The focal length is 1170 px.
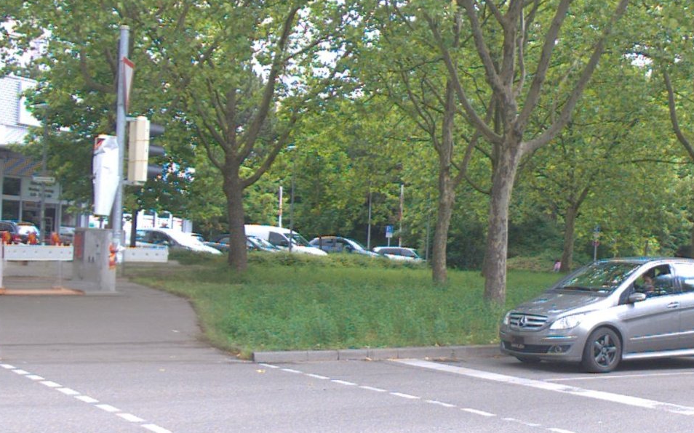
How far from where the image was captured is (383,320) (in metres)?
18.8

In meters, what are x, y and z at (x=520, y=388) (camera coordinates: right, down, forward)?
(2.04, 1.94, 13.72)

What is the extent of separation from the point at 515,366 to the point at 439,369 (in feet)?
4.57

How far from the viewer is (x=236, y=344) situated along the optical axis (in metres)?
17.2

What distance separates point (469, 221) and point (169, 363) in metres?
45.4

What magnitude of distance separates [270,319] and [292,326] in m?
0.39

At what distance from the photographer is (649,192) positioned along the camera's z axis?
2318 inches

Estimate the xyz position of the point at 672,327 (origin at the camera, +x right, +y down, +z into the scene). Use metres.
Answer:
(4.70, 1.53, 16.63)

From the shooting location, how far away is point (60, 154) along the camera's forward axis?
3870 cm

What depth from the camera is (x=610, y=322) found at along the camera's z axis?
1605 cm

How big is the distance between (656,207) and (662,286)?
41.0m

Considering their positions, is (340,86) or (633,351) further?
(340,86)

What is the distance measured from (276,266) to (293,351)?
87.3 feet

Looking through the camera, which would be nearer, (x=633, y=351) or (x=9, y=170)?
(x=633, y=351)

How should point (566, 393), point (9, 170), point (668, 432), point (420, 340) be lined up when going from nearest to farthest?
point (668, 432) → point (566, 393) → point (420, 340) → point (9, 170)

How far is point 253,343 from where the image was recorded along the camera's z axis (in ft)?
55.6

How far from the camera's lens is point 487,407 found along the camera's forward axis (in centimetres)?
1191

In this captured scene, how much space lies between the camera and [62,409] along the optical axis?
36.3ft

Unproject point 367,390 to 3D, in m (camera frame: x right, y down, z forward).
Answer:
(0.23, 1.86, 13.17)

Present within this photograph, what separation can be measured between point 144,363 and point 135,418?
5452mm

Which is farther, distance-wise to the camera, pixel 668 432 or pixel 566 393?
pixel 566 393

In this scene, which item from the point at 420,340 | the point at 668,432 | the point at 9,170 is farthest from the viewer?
the point at 9,170

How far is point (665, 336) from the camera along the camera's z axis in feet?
54.5
